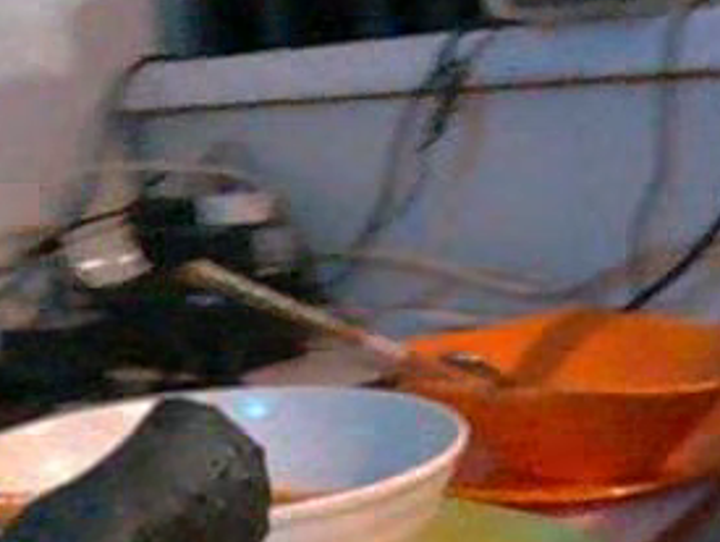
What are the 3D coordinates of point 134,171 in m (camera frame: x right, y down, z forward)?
(-0.193, -0.084, 0.983)

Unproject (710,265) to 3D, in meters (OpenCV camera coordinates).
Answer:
(0.218, -0.004, 0.632)

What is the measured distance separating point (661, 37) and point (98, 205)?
530mm

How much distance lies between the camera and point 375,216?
0.820 metres

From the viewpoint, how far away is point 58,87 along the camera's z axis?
93.7 centimetres

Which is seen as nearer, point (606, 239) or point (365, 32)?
point (606, 239)

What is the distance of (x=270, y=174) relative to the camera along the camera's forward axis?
35.22 inches

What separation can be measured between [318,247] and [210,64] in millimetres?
172

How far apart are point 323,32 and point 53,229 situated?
277mm

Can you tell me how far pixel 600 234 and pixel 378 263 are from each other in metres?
0.199

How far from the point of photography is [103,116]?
3.171 ft

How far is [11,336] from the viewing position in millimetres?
632

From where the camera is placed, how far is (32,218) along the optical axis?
0.920 m

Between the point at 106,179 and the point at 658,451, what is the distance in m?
0.647

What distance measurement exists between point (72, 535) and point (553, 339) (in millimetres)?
522

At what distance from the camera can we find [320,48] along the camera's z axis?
2.682ft

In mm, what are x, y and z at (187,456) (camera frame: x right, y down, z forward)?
(-14, 15, 88)

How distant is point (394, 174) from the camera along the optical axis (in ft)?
2.633

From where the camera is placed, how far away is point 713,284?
635 mm
